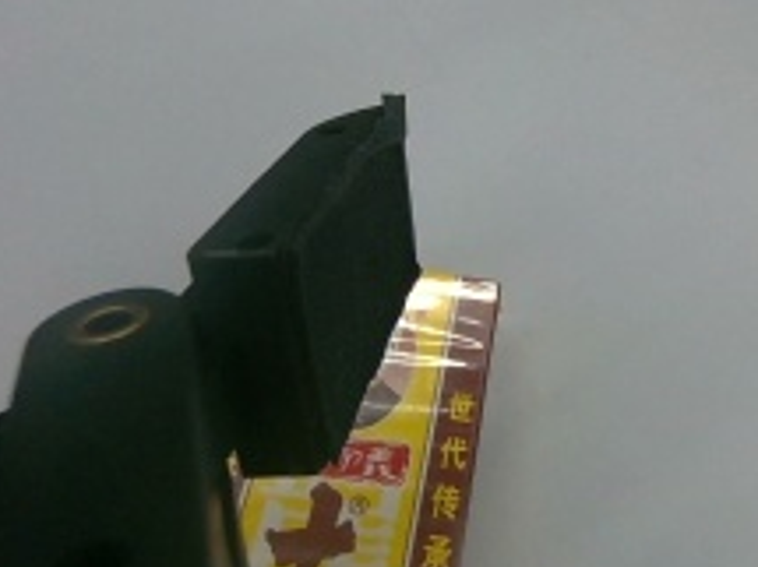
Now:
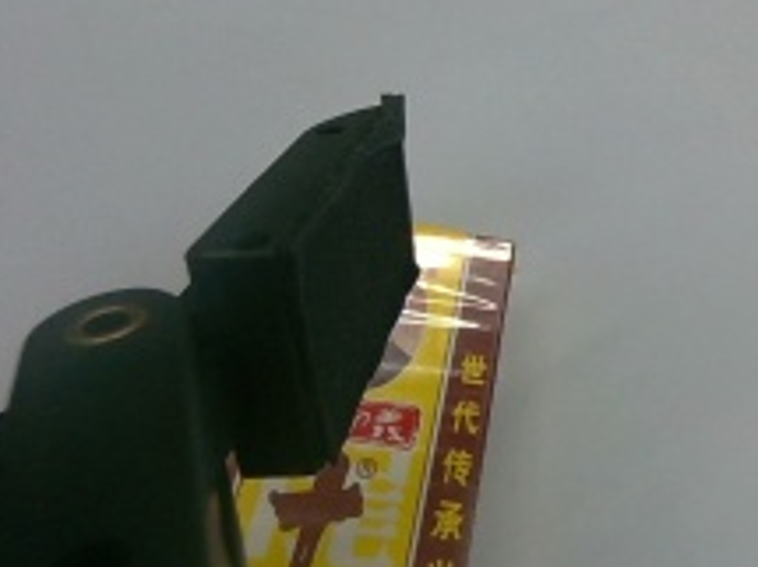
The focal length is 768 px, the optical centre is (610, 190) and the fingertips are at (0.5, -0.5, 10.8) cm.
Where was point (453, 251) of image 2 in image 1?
[440, 293]
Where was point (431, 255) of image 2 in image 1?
[419, 297]
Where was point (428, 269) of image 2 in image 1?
[416, 311]
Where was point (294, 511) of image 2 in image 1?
[289, 548]
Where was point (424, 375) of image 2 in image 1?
[413, 413]
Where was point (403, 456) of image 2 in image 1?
[394, 492]
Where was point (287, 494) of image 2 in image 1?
[282, 533]
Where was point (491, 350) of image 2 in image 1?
[478, 388]
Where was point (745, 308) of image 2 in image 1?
[734, 334]
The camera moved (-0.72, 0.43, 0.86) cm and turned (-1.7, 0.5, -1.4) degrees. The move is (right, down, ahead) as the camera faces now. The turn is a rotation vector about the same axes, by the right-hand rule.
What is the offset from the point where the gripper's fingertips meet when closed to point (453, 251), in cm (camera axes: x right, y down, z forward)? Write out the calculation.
Same point in image 1: (440, 293)
Lens distortion: small
With the camera's turn undone = (440, 293) rotated by (1.7, -0.5, 1.4) degrees = (431, 266)
Disparity in x = 431 - 453 = -22 px
Pixels from centre = 431 - 610 = -179 px
Depth = (focal length * move right - pixels from centre * move ahead) / disparity = (768 * (-0.72) - (-179) * 0.86) / (-22) = (-552.96 - (-153.94)) / (-22) = -399.02 / (-22) = 18.1 cm
Right of the camera = (x - centre x) * depth / focal length = (453 - 610) * 18.1 / 768 = -3.7 cm
Down from the camera = (y - centre y) * depth / focal length = (251 - 190) * 18.1 / 768 = 1.4 cm
Offset = (right, down, depth) - fingertips = (-3.7, 1.4, 18.1) - (0.5, -0.5, 10.8) = (-4.2, 1.9, 7.3) cm
Would closing now pinch that exact spot? no
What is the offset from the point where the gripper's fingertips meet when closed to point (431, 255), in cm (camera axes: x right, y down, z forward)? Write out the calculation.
Same point in image 1: (419, 297)
Lens distortion: small
With the camera's turn undone = (419, 297) rotated by (1.7, -0.5, 1.4) degrees = (410, 269)
Disparity in x = 410 - 431 = -21 px
Pixels from centre = 410 - 610 = -200 px
Depth = (focal length * move right - pixels from centre * move ahead) / disparity = (768 * (-0.72) - (-200) * 0.86) / (-21) = (-552.96 - (-172)) / (-21) = -380.96 / (-21) = 18.1 cm
Right of the camera = (x - centre x) * depth / focal length = (431 - 610) * 18.1 / 768 = -4.2 cm
Down from the camera = (y - centre y) * depth / focal length = (255 - 190) * 18.1 / 768 = 1.5 cm
Offset = (right, down, depth) - fingertips = (-4.2, 1.5, 18.1) - (0.5, -0.5, 10.8) = (-4.7, 2.0, 7.3) cm
Would closing now pinch that exact spot? no
